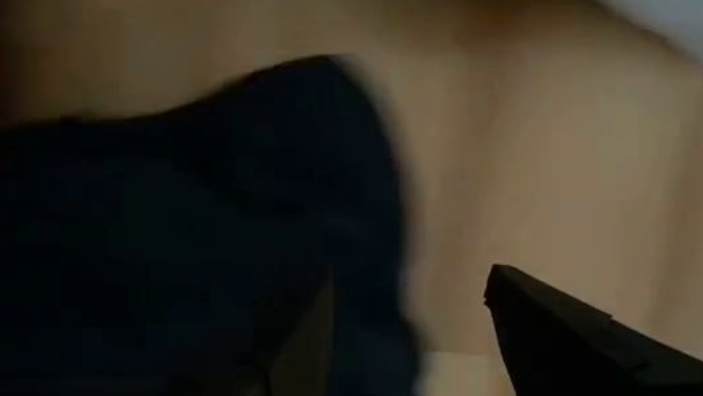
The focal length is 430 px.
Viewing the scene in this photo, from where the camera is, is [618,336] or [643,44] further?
[643,44]

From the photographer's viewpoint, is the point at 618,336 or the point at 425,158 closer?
the point at 618,336

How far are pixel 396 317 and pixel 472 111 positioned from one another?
0.113 meters

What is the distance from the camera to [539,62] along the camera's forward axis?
0.220 m

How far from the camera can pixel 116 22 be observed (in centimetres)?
20.6

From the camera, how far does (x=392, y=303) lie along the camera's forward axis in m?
0.221

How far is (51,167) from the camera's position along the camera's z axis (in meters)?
0.204

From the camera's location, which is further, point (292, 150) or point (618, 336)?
point (292, 150)

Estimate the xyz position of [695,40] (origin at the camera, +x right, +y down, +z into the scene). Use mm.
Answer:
(184, -84, 218)

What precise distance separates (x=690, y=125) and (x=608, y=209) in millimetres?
67

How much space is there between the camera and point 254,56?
21.0 cm

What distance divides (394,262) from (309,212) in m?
0.050

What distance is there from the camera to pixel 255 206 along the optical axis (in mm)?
214

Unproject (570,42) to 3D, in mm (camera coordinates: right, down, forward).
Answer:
(115, -82, 220)

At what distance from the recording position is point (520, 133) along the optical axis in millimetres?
221

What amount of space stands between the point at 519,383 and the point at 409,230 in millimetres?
136

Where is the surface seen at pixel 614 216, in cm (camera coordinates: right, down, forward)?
(14.5, 1.0, 22.8)

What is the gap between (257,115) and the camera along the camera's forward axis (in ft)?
0.688

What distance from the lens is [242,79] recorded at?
0.211 m

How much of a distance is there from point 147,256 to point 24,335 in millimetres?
64

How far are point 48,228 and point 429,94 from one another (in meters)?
0.189
